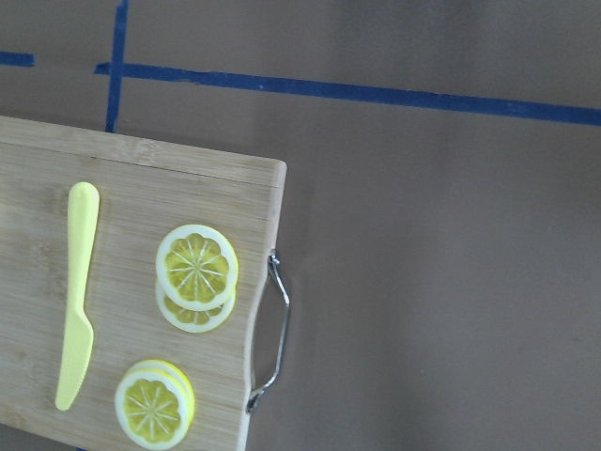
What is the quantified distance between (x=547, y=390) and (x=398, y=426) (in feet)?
0.33

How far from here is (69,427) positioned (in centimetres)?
33.0

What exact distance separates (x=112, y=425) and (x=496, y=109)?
350 millimetres

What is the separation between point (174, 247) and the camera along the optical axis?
299 millimetres

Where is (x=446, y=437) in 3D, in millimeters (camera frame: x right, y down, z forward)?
(99, 146, 296)

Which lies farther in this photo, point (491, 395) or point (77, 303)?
point (77, 303)

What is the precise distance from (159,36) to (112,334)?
0.722 ft

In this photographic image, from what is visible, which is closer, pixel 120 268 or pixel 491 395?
pixel 491 395

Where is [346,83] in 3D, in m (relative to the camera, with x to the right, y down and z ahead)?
(0.030, -0.095, 0.292)

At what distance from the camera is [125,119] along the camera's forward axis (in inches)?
12.76

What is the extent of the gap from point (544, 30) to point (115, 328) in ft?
1.15

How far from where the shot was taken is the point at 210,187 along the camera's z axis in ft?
0.98

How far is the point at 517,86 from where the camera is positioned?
0.892 feet

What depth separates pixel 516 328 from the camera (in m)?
0.28

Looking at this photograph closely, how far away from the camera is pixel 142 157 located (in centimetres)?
30.6

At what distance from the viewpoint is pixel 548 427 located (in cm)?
28.3

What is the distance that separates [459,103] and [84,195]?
0.26m

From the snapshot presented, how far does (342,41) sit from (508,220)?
0.525ft

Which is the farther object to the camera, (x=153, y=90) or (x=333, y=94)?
(x=153, y=90)

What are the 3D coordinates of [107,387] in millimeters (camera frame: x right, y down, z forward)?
(-144, 122, 323)

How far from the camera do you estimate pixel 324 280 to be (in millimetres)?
304
